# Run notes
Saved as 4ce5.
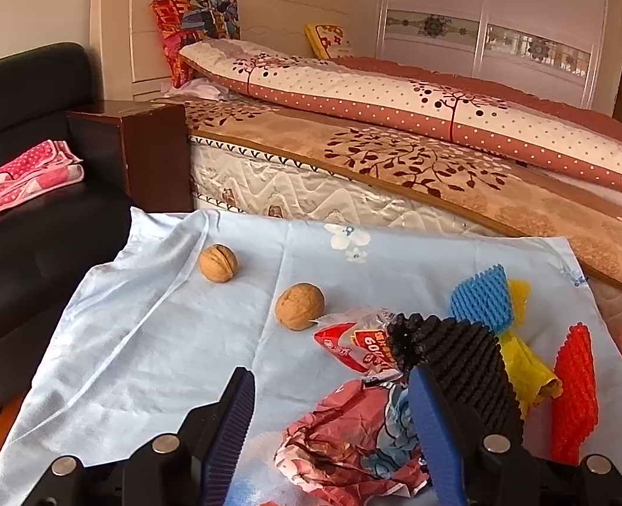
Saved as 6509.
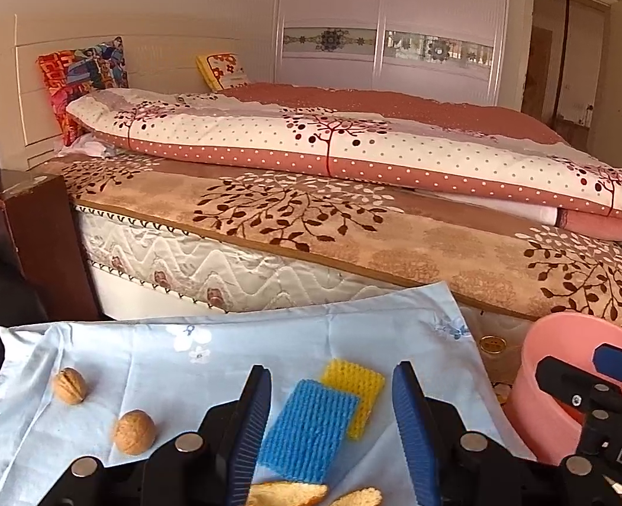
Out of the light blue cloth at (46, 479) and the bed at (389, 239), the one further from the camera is the bed.
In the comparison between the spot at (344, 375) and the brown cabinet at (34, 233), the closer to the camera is the spot at (344, 375).
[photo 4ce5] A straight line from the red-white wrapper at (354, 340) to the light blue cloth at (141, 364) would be 160 millimetres long.
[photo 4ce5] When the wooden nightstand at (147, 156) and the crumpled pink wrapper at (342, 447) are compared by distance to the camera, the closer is the crumpled pink wrapper.
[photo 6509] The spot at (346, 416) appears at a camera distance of 266 millimetres.
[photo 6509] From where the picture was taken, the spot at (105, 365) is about 320 millimetres away.
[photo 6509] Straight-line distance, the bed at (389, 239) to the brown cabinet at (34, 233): 776 millimetres.
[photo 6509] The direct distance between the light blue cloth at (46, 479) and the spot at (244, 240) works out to 473 millimetres.
